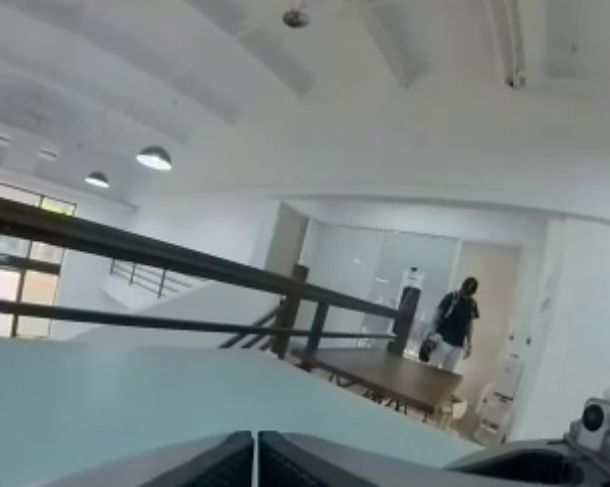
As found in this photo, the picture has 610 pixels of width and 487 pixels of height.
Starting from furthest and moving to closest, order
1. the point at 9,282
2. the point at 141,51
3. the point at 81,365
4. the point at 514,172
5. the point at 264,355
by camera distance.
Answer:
the point at 9,282
the point at 141,51
the point at 514,172
the point at 264,355
the point at 81,365

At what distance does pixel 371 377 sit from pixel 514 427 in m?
2.693

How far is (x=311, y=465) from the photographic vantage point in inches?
2.89

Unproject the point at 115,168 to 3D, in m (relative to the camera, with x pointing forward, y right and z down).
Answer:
(5.745, -3.998, -1.741)

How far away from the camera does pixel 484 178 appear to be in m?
2.749

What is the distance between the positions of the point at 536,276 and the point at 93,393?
4.430 meters

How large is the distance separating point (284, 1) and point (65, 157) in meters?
4.933

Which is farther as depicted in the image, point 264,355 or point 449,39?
point 449,39

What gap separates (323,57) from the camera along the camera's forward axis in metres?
3.450

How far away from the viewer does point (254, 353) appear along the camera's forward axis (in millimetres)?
965

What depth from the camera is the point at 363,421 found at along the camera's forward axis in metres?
0.606

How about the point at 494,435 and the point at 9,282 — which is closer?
the point at 494,435

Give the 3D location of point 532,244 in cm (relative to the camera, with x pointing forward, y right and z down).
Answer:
(369.7, 302.3, -5.3)

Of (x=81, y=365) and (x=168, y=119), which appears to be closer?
(x=81, y=365)

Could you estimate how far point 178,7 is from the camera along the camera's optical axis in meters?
2.795

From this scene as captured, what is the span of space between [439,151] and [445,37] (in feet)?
3.758

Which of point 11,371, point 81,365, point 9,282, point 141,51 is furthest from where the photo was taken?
point 9,282

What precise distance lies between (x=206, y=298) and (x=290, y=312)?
1.173 m

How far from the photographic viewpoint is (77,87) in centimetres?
372.3

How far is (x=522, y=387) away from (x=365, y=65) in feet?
12.991

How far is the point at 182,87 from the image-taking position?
12.980 feet

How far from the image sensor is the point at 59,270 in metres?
5.013

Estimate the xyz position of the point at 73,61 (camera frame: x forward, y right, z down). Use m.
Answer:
(3.335, -3.175, -2.771)
